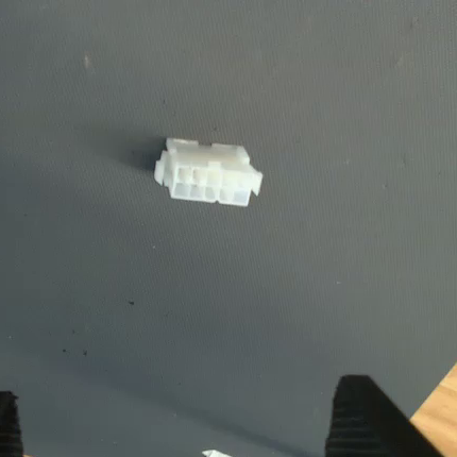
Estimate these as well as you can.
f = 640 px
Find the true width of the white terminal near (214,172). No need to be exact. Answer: about 3 cm
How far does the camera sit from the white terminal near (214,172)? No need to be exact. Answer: about 18 cm
